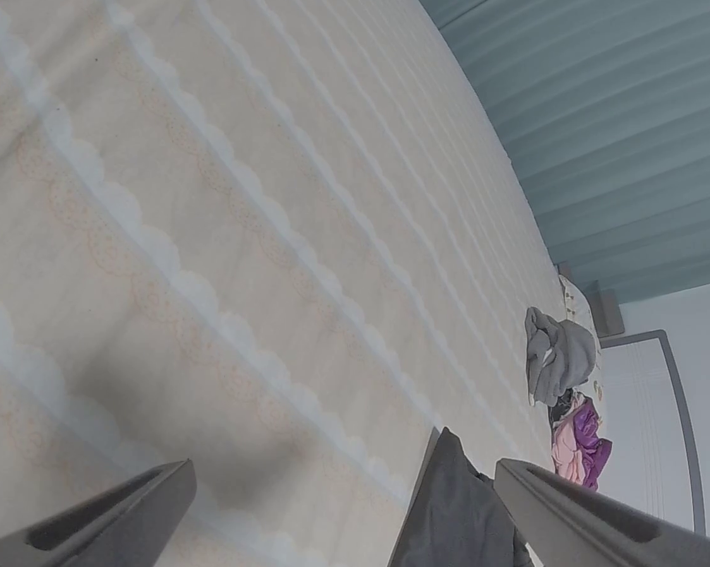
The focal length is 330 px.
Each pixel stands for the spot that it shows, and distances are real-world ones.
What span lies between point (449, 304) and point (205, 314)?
10.93 inches

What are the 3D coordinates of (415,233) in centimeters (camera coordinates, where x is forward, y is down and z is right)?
(34.4, -5.3, 6.4)

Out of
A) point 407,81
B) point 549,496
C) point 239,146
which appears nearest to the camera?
point 549,496

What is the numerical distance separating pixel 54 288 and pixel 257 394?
10.8 cm

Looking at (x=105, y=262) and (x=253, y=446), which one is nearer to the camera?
(x=105, y=262)

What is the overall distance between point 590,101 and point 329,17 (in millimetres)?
1384

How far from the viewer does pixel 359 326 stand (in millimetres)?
238

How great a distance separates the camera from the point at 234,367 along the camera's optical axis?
15.7 cm

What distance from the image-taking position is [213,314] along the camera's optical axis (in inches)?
6.15

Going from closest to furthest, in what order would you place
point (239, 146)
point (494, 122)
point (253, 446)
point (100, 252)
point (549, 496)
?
point (549, 496), point (100, 252), point (253, 446), point (239, 146), point (494, 122)

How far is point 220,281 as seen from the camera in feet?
0.538

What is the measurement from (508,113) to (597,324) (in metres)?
1.154

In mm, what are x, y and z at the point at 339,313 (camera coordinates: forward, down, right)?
(226, 21, -11)

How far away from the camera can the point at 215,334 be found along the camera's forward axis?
15.4 cm

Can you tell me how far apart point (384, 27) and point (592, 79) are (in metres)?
1.177

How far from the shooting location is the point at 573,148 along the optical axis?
50.54 inches

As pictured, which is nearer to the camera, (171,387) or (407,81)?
(171,387)

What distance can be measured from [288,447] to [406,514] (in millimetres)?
134

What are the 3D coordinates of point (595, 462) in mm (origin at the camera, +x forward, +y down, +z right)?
(603, 412, 576)

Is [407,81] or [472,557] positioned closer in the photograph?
[472,557]

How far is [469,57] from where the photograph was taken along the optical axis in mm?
1245

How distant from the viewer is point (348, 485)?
188 mm

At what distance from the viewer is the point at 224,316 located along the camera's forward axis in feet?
0.526
